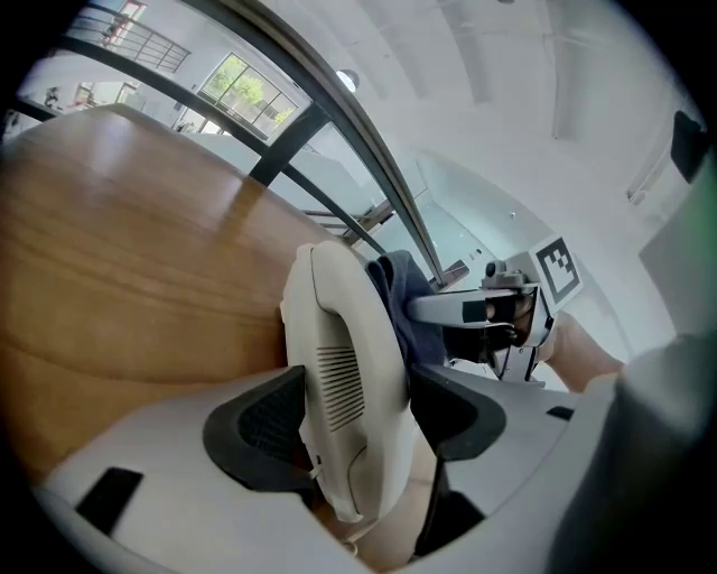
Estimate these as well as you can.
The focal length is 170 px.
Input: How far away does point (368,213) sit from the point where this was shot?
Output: about 293.6 cm
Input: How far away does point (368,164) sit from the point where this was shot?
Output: about 44.9 cm
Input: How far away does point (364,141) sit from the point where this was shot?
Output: about 38.0 cm
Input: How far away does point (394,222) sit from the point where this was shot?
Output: about 471.9 cm
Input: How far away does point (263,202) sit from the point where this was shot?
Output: about 28.5 cm
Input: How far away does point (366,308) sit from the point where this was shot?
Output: about 10.7 cm
